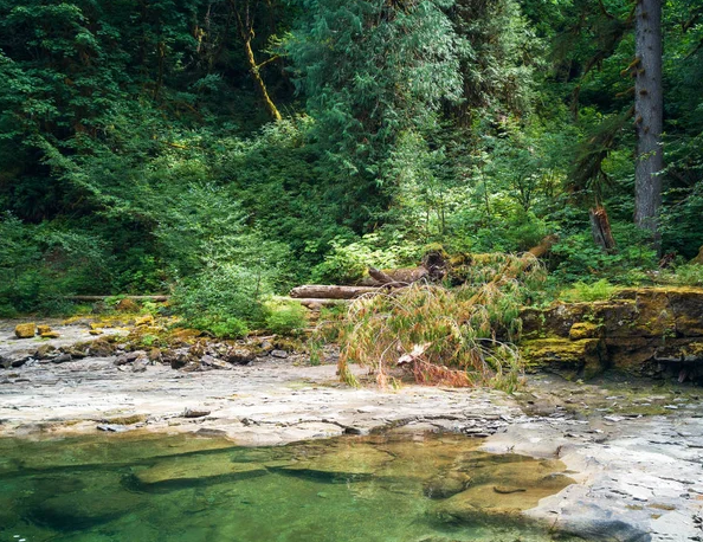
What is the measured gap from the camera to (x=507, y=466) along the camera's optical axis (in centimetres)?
406

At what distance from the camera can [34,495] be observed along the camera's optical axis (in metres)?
3.74

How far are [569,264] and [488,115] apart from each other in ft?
27.0

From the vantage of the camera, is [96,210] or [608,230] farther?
[96,210]

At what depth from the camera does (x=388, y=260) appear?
1290 cm

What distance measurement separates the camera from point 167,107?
22.7 m

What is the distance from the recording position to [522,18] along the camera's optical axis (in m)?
19.7

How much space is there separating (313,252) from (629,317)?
9.41m

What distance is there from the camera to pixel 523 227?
11.0m

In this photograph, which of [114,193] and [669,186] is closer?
[669,186]

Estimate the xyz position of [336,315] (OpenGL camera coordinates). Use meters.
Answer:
(-0.25, -0.76, -9.70)

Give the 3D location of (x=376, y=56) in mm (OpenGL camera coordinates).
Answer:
(696, 5878, -15492)

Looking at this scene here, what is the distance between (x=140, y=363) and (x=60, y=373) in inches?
42.2

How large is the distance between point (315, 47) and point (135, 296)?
329 inches

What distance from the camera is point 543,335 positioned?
25.2 feet

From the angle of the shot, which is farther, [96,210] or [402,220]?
[96,210]

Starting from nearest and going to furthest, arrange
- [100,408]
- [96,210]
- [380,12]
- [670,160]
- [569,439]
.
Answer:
[569,439] → [100,408] → [670,160] → [380,12] → [96,210]

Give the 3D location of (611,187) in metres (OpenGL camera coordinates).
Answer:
(5.85, 1.88, -12.74)

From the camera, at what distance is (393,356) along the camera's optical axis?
757 cm

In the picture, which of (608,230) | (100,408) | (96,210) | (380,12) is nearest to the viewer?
(100,408)

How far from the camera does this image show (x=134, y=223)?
17.7 meters

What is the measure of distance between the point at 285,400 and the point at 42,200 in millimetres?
17831

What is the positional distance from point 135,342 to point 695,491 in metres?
8.57
